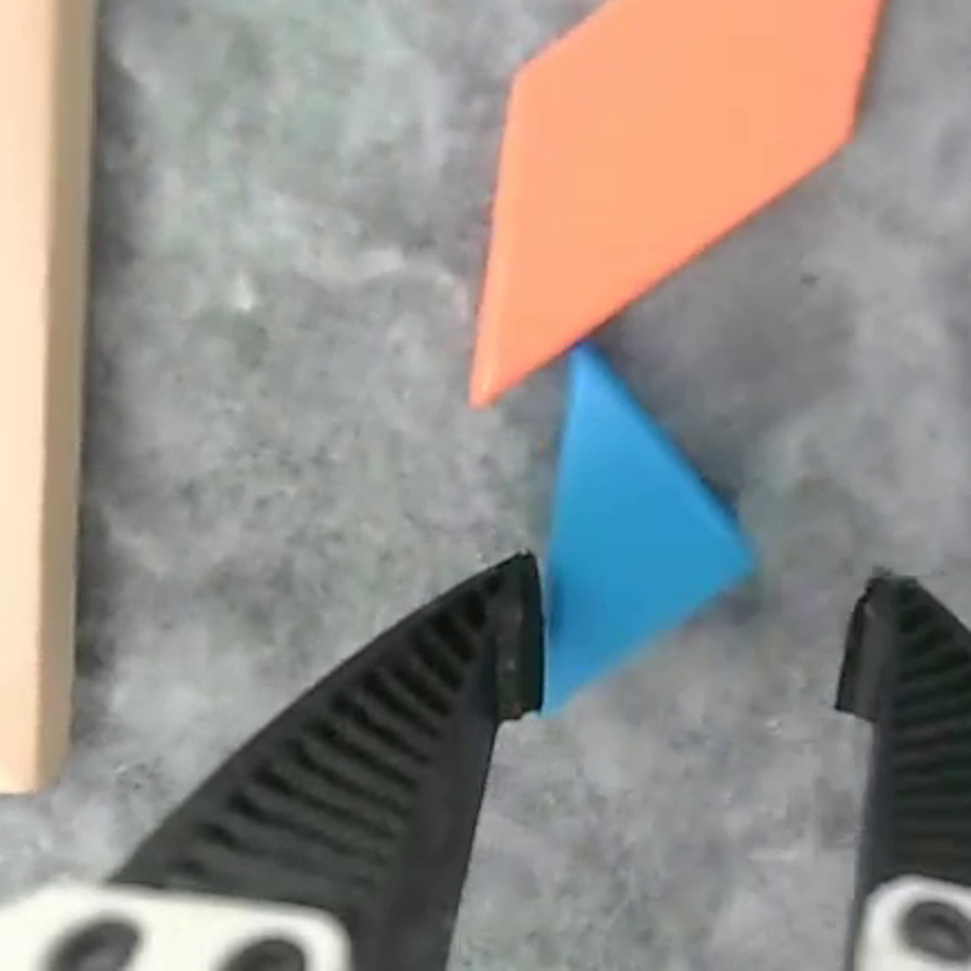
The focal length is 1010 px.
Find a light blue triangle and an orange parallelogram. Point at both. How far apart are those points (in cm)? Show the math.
Light blue triangle: at (637, 533), depth ≈ 11.9 cm
Orange parallelogram: at (682, 106), depth ≈ 10.3 cm
Difference in the image plane ≈ 4.5 cm
Depth difference = 11.9 − 10.3 = 1.6 cm
Straight-line distance = √(difference in the image plane² + depth difference²) = √(4.5² + 1.6²) = 4.8 cm
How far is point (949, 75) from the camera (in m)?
0.112
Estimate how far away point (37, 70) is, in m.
0.099
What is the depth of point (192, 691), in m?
0.129
